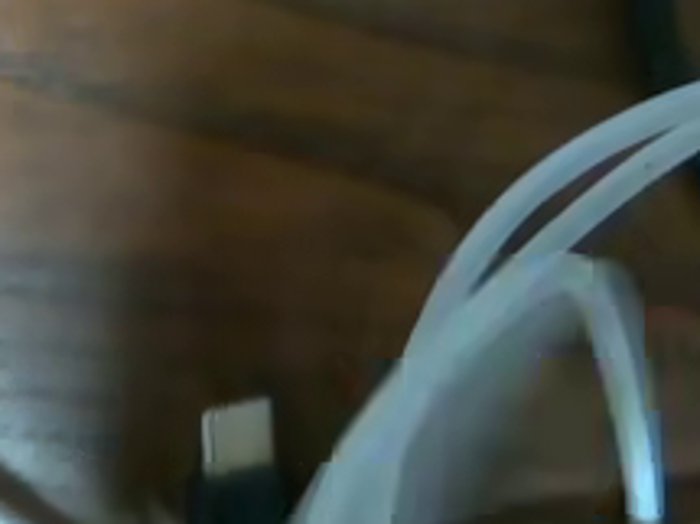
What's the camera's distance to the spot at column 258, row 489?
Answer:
Looks like 117 mm.
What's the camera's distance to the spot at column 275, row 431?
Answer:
Looks like 117 mm.
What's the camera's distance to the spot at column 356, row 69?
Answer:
Looks like 115 mm.
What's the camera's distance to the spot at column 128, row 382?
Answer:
Looks like 114 mm.
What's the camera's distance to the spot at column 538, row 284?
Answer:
Looks like 118 mm.
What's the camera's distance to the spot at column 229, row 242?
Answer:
Looks like 114 mm.
